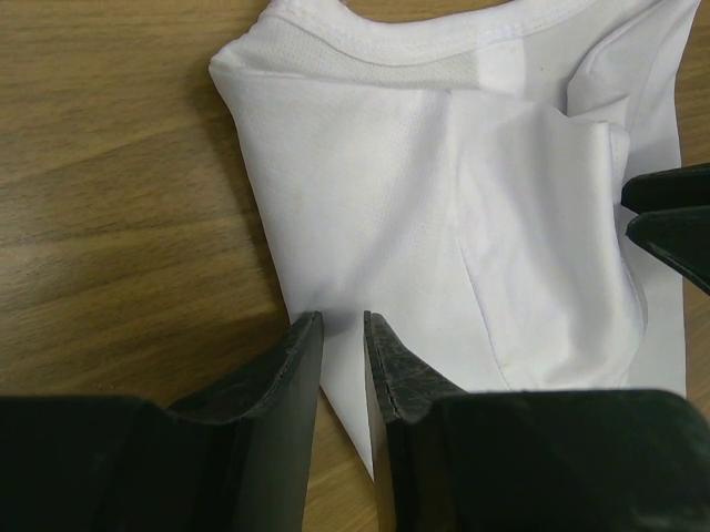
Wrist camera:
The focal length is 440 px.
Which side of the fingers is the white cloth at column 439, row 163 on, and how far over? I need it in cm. 3.6 cm right or so.
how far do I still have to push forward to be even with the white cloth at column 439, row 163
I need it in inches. I'd say 2.0 in.
